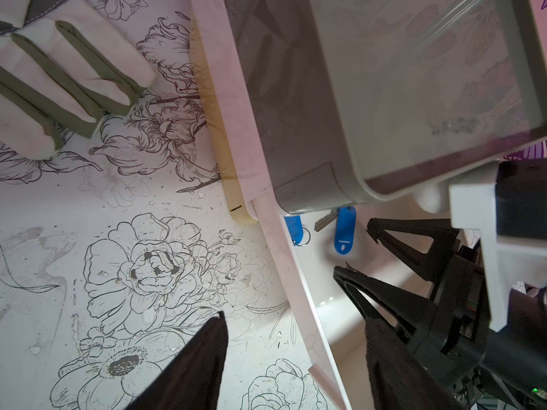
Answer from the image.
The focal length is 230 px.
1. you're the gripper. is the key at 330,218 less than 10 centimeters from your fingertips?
No
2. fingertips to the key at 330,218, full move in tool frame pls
Right 4.1 centimeters, then down 6.4 centimeters, then forward 19.2 centimeters
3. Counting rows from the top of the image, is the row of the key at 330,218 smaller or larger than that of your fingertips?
Smaller
